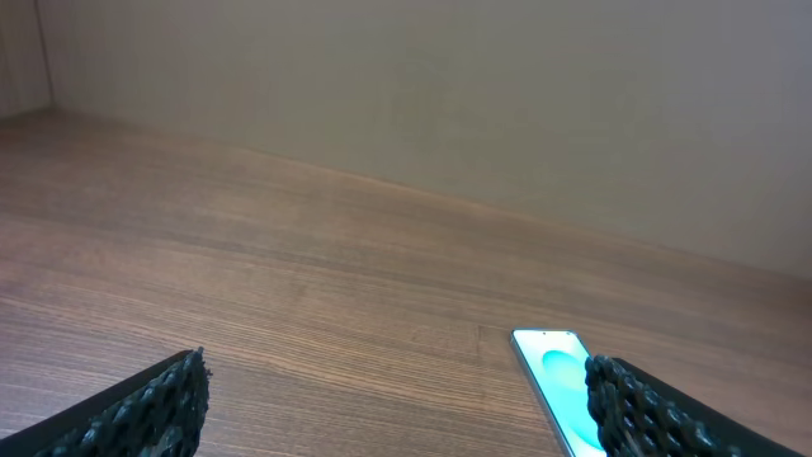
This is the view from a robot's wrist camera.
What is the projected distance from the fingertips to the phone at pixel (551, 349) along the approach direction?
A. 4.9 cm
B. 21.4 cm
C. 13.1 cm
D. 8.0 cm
B. 21.4 cm
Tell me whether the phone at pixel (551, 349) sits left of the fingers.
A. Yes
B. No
B. No
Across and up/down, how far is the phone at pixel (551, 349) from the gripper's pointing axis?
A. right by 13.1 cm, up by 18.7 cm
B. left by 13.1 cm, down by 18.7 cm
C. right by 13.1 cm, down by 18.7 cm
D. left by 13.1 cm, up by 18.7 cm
C. right by 13.1 cm, down by 18.7 cm
